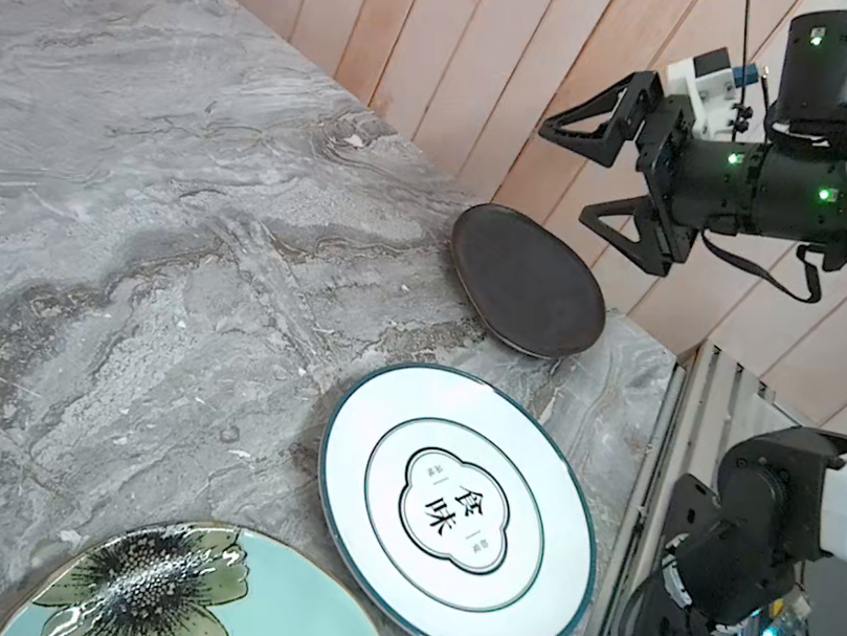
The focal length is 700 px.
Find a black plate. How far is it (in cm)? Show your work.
Position in the image: (529, 298)
Opposite edges: (457, 217), (588, 348)
Size in the image = √((588 - 457)² + (348 - 217)²) = 185 px
True size ≈ 17.1 cm
Depth = focal length · true size / size in the image = 700 · 17.1 / 185 = 64.7 cm
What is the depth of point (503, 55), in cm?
75.6
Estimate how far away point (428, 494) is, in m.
0.469
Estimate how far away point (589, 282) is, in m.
0.726
